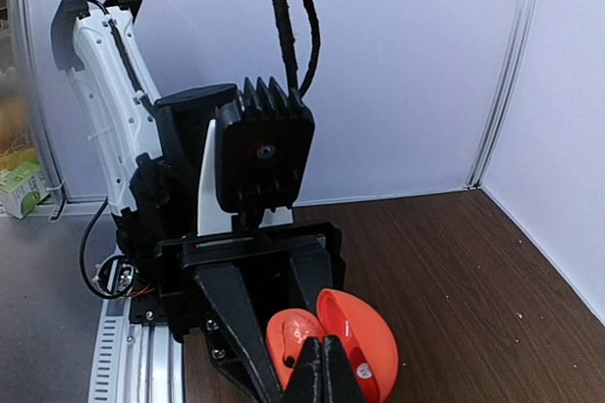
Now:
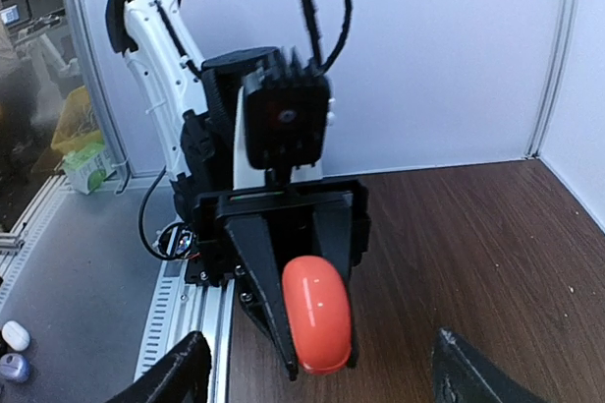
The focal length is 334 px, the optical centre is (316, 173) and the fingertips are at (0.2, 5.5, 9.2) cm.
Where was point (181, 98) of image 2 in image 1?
[134, 139]
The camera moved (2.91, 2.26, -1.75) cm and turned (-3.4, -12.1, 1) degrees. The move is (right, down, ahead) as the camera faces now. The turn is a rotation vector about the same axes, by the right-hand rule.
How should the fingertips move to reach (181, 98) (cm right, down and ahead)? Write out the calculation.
Same point in image 1: (134, 139)
Lens distortion: too large to triangulate
Depth by eye ≈ 29.3 cm
Right of the camera ≈ -12.8 cm
Down from the camera ≈ -7.0 cm
Offset = (right, down, depth) - fingertips = (-12.8, -7.0, 29.3) - (0.2, 5.5, 9.2) = (-13.0, -12.5, 20.1) cm
Is that point where the fingertips would close? no
